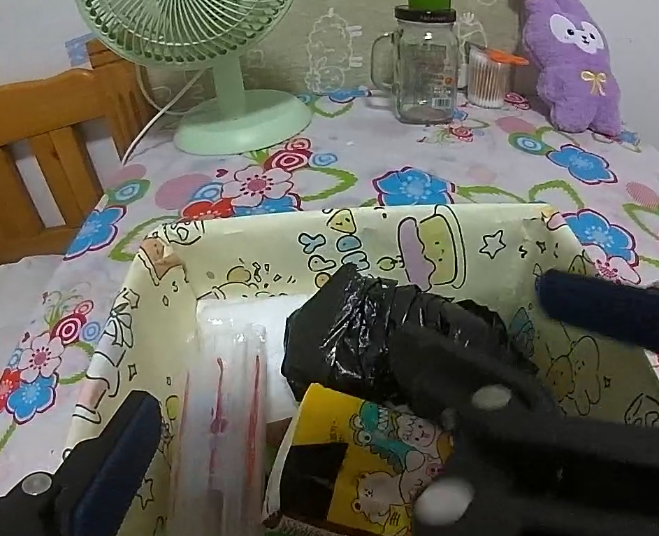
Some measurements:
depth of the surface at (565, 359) 166 mm
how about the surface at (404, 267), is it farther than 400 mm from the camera No
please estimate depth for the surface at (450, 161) 422 mm
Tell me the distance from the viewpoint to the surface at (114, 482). 72 mm
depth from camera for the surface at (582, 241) 317 mm
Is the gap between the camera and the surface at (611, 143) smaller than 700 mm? Yes
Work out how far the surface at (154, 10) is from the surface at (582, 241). 420 mm
